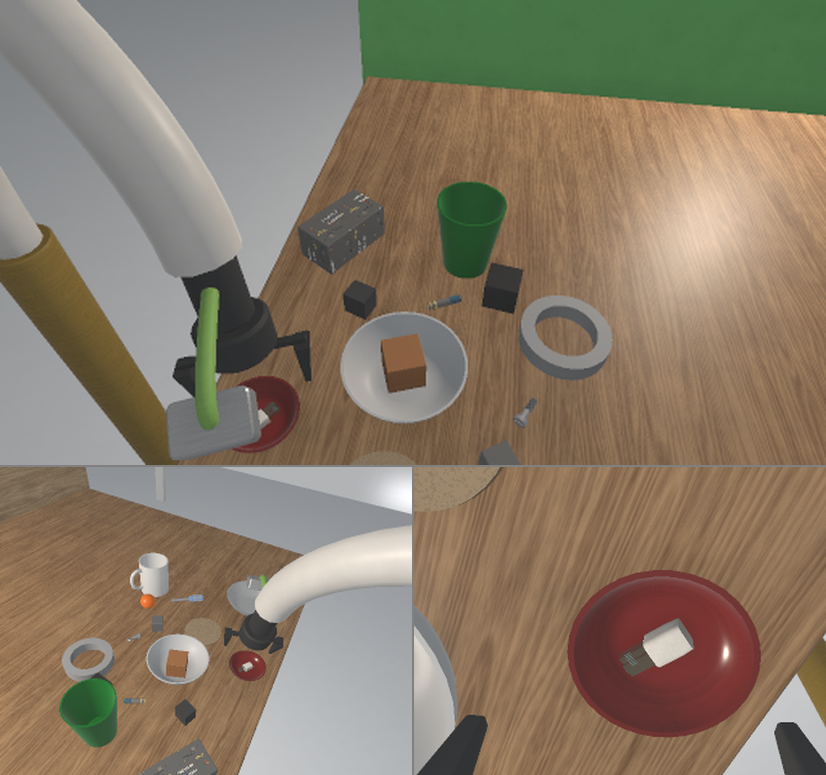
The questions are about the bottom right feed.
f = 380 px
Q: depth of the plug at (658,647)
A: 18.0 cm.
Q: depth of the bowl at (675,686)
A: 20.2 cm.
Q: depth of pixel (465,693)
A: 22.8 cm.
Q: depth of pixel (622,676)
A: 20.3 cm.
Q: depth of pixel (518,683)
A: 22.1 cm.
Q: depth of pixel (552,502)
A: 17.4 cm.
